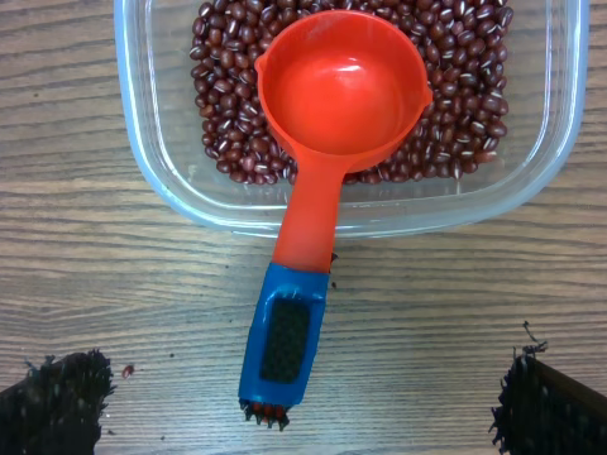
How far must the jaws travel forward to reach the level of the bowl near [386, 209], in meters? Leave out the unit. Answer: 0.070
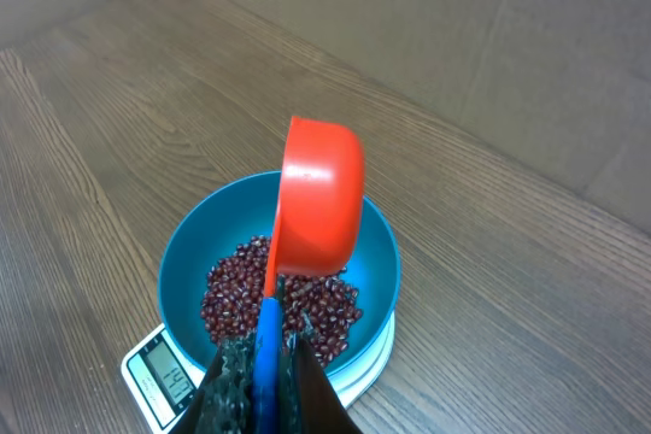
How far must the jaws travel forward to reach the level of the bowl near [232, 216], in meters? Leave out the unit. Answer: 0.230
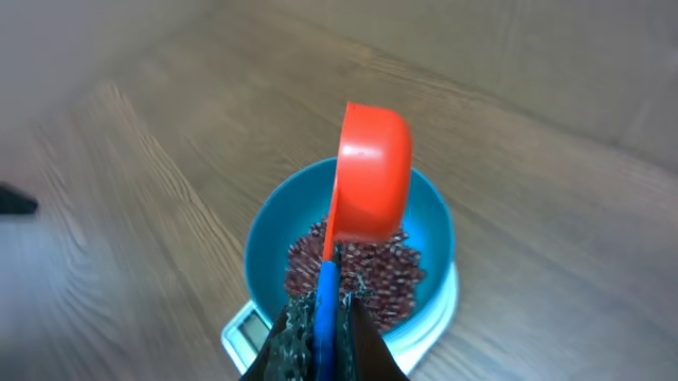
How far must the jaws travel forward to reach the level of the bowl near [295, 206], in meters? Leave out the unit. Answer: 0.225
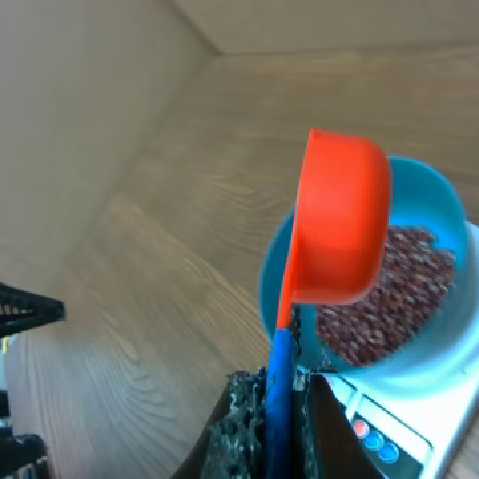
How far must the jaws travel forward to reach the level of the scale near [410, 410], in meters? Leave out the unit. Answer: 0.159
